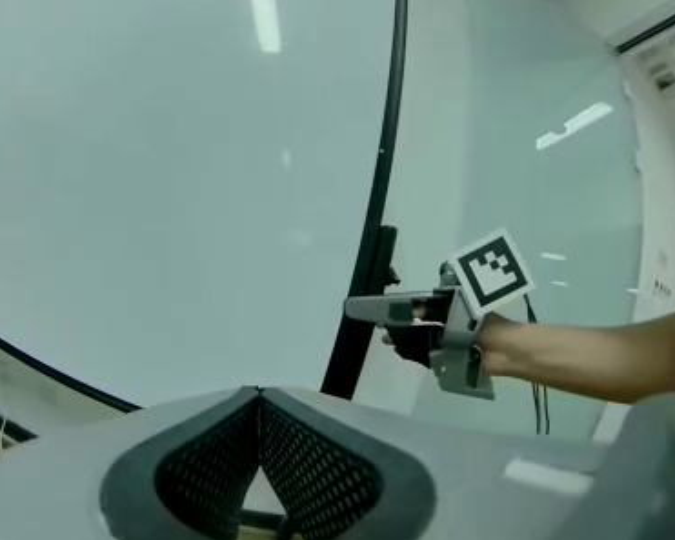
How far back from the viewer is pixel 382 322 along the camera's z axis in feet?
1.01

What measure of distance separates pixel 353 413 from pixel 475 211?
0.82m

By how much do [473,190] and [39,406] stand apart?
1.69 metres

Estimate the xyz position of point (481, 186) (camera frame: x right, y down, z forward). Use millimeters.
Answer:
(421, -232, 772)

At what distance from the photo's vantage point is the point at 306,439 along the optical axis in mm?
75

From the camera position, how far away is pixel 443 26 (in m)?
0.81

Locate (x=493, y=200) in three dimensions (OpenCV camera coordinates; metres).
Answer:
(0.451, -0.188, 0.761)

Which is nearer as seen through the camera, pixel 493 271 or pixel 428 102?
pixel 493 271

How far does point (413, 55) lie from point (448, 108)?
0.24 metres

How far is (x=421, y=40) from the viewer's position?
819 mm

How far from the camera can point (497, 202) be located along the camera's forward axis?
0.76 metres

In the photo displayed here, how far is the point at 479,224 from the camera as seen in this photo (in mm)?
774

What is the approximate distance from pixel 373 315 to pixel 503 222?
64.6 centimetres

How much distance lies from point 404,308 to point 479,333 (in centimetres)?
7.8

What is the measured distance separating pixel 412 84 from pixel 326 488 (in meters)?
1.04

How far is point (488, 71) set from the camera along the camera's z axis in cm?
75.8

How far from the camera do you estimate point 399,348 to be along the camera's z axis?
0.34 meters

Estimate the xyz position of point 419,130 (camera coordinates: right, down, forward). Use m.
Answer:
(0.273, -0.432, 0.826)

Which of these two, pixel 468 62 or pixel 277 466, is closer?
pixel 277 466

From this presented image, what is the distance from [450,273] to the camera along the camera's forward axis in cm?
29.1

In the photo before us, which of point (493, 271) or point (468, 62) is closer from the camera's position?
point (493, 271)

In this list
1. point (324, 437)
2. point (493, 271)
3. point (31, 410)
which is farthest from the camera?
point (31, 410)

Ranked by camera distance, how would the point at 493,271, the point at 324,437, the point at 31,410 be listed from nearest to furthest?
the point at 324,437, the point at 493,271, the point at 31,410
